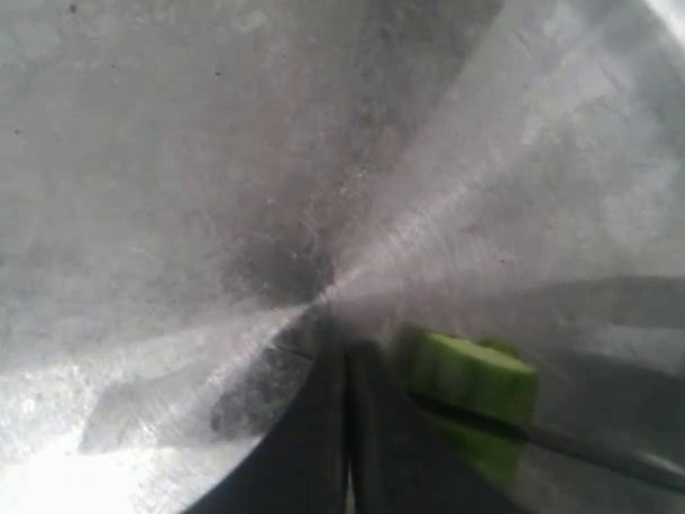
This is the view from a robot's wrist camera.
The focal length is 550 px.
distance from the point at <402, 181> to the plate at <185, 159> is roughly five centimetres
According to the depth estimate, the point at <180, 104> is thirteen centimetres from the camera.
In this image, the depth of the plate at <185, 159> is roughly thirteen centimetres.
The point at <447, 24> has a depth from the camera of fourteen centimetres.
